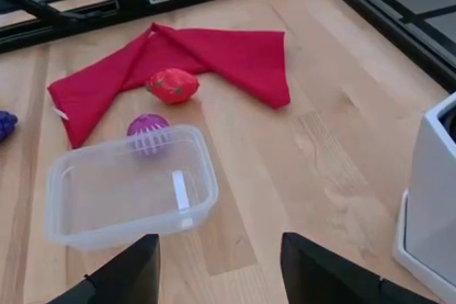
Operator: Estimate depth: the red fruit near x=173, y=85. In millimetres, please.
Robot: 480 millimeters
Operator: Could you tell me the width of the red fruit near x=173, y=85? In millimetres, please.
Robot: 57 millimeters
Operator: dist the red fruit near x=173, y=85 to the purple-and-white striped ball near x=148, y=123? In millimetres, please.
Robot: 88 millimeters
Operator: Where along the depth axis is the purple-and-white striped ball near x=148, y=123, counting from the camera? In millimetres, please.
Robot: 425 millimeters
